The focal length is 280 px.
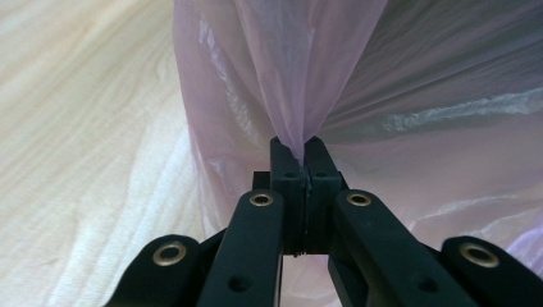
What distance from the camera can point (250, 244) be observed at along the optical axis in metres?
0.06

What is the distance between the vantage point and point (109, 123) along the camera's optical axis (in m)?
0.17

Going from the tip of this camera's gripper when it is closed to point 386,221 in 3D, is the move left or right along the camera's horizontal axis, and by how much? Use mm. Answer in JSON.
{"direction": "right", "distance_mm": 18}

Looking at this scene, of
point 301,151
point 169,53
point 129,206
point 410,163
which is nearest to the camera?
point 301,151

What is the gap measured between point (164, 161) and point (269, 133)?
0.06 meters

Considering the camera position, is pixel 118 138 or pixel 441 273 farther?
pixel 118 138

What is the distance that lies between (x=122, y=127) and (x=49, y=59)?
0.08 meters

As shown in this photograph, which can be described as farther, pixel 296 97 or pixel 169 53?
pixel 169 53

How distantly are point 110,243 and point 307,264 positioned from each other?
98 mm

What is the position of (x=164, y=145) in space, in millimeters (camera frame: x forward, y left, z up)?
(165, 64, 5)

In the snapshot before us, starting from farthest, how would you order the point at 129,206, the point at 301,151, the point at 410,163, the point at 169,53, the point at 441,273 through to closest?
the point at 169,53 > the point at 410,163 > the point at 129,206 > the point at 301,151 > the point at 441,273

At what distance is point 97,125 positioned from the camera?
168 millimetres

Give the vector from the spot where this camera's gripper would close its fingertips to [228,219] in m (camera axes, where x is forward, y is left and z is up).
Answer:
(0.030, 0.032, -0.026)

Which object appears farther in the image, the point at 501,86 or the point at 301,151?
the point at 501,86

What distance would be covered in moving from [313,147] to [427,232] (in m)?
0.09

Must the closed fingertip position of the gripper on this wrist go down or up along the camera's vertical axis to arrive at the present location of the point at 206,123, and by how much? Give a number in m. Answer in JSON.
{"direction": "up", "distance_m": 0.026}

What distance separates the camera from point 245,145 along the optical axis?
0.17m

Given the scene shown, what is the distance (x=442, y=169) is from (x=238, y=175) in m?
0.12

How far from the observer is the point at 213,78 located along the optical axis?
169 millimetres

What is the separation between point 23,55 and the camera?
0.19 meters

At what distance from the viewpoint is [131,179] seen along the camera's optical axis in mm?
154

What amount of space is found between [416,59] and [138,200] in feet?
0.60

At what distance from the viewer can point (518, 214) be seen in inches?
6.19

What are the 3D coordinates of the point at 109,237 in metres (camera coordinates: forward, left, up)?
(0.139, 0.082, -0.042)

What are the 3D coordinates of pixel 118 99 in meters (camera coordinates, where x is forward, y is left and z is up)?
(0.178, 0.099, 0.035)

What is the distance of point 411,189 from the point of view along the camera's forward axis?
0.537 feet

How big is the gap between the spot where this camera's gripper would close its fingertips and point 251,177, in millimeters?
50
